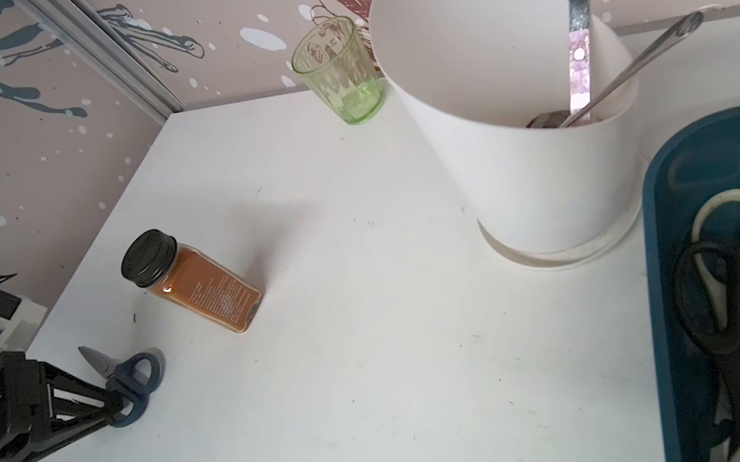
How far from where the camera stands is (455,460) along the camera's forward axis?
0.253 meters

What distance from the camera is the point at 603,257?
0.888 ft

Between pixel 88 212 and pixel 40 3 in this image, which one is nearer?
pixel 40 3

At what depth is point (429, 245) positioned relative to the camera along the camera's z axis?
34.8 centimetres

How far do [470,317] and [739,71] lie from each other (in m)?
0.260

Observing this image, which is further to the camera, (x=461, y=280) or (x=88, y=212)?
(x=88, y=212)

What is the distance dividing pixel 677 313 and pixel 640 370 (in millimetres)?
38

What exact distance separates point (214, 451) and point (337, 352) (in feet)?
0.408

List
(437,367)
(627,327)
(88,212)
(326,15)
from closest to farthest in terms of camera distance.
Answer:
(627,327)
(437,367)
(326,15)
(88,212)

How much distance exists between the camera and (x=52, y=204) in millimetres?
663

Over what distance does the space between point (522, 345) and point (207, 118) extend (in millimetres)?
553

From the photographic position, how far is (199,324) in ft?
1.437

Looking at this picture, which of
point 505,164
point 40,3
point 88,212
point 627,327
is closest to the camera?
point 505,164

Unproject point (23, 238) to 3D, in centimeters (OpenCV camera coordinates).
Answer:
(-45.4, 1.3, 64.0)

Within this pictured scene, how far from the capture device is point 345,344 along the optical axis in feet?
1.113

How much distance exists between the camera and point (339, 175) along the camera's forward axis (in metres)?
0.450

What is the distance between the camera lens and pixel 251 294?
0.401 m

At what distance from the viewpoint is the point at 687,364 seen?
0.212 meters

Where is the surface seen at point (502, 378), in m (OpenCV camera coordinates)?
(0.087, 0.090, 0.264)

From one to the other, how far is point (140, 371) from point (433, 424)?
0.315 meters

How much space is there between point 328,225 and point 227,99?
1.245 feet

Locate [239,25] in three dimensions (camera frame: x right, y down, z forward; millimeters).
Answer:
(-156, -236, 582)

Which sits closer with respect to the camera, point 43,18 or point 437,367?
point 437,367
